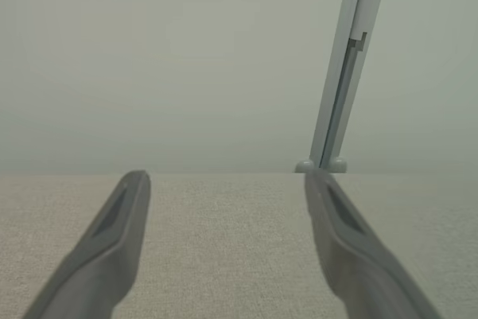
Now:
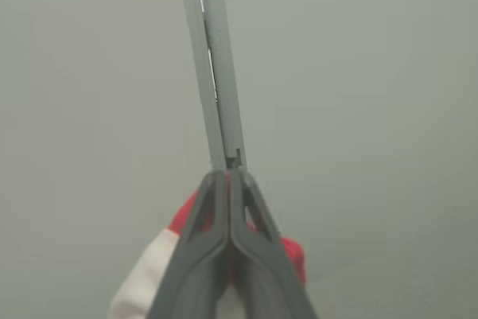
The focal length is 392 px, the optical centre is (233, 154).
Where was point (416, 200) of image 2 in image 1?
out of view
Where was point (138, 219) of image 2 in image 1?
[250, 68]
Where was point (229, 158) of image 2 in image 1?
[352, 39]
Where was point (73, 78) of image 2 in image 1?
out of view
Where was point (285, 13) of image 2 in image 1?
out of view
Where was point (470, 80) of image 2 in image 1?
out of view
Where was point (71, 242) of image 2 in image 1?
[188, 67]
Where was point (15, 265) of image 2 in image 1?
[137, 69]
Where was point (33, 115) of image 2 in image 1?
out of view
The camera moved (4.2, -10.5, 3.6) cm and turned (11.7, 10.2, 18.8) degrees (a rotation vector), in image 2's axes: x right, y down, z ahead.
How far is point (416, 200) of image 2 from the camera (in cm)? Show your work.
Match in image 1: out of view, so can't triangulate
Estimated depth ≈ 98.3 cm
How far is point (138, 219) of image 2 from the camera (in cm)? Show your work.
Match in image 1: (250, 68)
Lens distortion: small
Without the rotation = (250, 68) rotated by (-11.7, -10.2, -18.8) degrees = (166, 158)
Disparity in y = 158 - 219 = -61 px
Pixels from centre = 158 - 154 = 4 px
Depth = (focal length · move down - pixels from centre · move ahead) / disparity = (392 · (-10.5) - 4 · 3.6) / (-61) = (-4116 - 14.4) / (-61) = -4130.4 / (-61) = 67.7 cm
